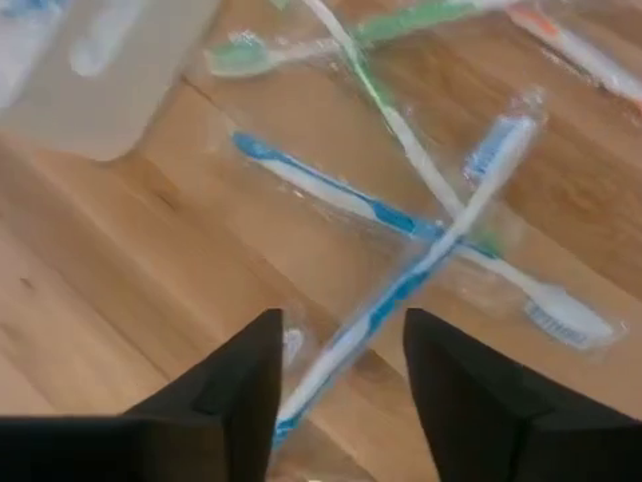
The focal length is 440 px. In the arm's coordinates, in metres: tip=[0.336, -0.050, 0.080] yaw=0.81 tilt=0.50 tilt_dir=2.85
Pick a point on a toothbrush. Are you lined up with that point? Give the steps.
Toothbrush: at (563, 40)
Going straight down, the gripper lands at: (381, 307)
Gap right in the image ~ 0.082 m
Gap up in the image ~ 0.118 m
Image right, in the arm's axes = (cos(yaw), sin(yaw)) = (cos(0.81), sin(0.81)) = (0.689, 0.724)
Image up, in the arm's axes = (-sin(yaw), cos(yaw)) = (-0.724, 0.689)
Move = gap right * image right + gap up * image up = 0.082 * (0.689, 0.724) + 0.118 * (-0.724, 0.689) = (-0.029, 0.141) m
New position = tip + move = (0.336, -0.050) + (-0.029, 0.141) = (0.307, 0.091) m
Length of the move = sqrt((-0.029)**2 + 0.141**2) = 0.144 m
Lined up (within 0.02 m)? 0.144 >= 0.02, so no
